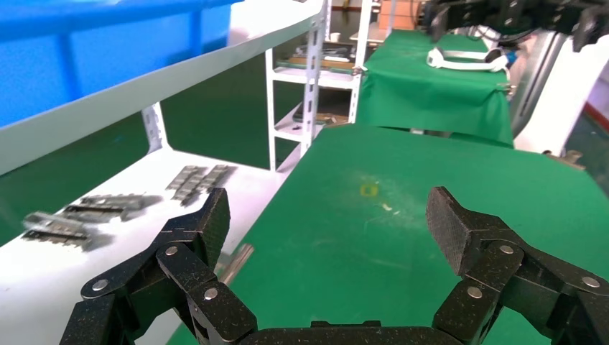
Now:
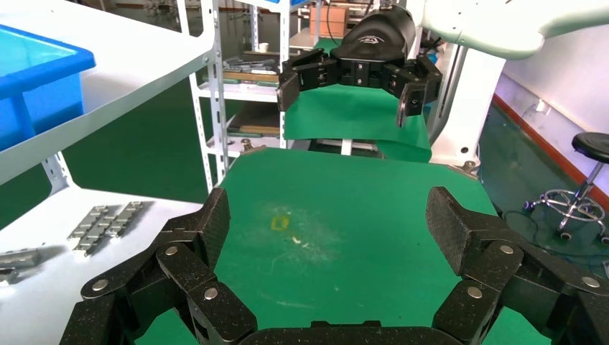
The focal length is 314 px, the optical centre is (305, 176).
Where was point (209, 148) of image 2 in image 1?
[277, 131]
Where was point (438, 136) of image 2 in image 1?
[517, 135]
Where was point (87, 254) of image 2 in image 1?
[182, 204]
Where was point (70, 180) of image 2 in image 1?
[164, 141]
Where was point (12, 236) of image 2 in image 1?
[121, 183]
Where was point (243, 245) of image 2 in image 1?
[334, 206]
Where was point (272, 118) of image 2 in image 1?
[339, 108]
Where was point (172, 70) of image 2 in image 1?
[289, 26]
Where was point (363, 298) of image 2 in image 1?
hidden
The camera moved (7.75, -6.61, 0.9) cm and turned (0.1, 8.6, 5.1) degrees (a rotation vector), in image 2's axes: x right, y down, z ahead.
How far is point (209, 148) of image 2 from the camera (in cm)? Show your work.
In image 1: (277, 131)
Lens distortion: small
Corrected for the turn = (277, 131) rotated by (-0.1, -8.6, -5.1) degrees = (225, 135)
Shift in x = 225 - 209 = 16 px
Pixels from centre = 225 - 305 = -80 px
Depth = (focal length * move right - pixels from centre * move ahead) / shift = (314 * 7.75 - (-80) * 0.9) / 16 = (2433.5 - (-72)) / 16 = 2505.5 / 16 = 156.6 cm
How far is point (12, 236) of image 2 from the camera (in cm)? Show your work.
In image 1: (121, 183)
Lens distortion: small
Corrected for the turn = (121, 183) rotated by (-0.1, -8.6, -5.1) degrees = (53, 205)
Shift in x = 53 - 12 = 41 px
Pixels from centre = 53 - 305 = -252 px
Depth = (focal length * move right - pixels from centre * move ahead) / shift = (314 * 7.75 - (-252) * 0.9) / 41 = (2433.5 - (-226.8)) / 41 = 2660.3 / 41 = 64.9 cm
